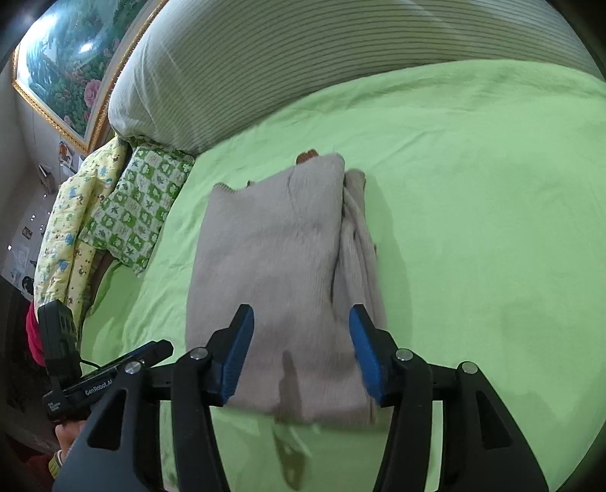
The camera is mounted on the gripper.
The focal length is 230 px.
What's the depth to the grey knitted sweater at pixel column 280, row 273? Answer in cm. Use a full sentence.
Looking through the camera, the grey knitted sweater at pixel column 280, row 273 is about 18.9 centimeters away.
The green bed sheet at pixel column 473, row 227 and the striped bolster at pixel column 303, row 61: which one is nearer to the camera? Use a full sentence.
Measured from the camera, the closer of the green bed sheet at pixel column 473, row 227 and the striped bolster at pixel column 303, row 61 is the green bed sheet.
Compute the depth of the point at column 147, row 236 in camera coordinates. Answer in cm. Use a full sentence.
The range from the camera to the point at column 147, row 236 is 51.2 centimeters.
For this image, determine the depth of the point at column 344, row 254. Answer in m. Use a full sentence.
The camera sees the point at column 344, row 254 at a depth of 0.184 meters.
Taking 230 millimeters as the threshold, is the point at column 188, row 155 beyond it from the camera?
Yes
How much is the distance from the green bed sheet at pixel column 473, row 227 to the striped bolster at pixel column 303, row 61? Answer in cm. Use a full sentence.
A string stretched from the green bed sheet at pixel column 473, row 227 to the striped bolster at pixel column 303, row 61 would measure 34.1 centimeters.
